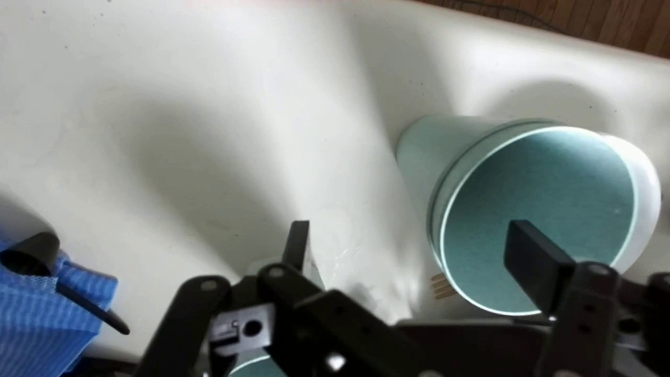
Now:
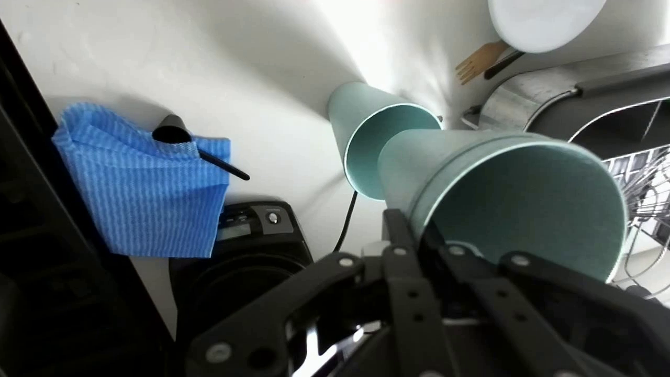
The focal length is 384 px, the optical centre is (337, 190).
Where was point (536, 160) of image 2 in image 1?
out of view
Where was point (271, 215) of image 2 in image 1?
out of view
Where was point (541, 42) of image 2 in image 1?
hidden
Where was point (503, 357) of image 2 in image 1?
on the gripper
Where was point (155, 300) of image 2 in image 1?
out of view
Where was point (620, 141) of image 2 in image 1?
out of view
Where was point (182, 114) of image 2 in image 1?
[64, 235]
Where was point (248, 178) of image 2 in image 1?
[127, 332]
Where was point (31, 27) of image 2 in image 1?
out of view
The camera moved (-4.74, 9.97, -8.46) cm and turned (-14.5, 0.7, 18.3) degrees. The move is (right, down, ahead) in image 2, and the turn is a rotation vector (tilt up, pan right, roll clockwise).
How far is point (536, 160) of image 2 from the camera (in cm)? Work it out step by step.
In image 1: out of view, so can't triangulate
Estimated depth ≈ 19.4 cm
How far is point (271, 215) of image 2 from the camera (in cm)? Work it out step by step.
In image 1: out of view, so can't triangulate
Estimated depth ≈ 43.6 cm
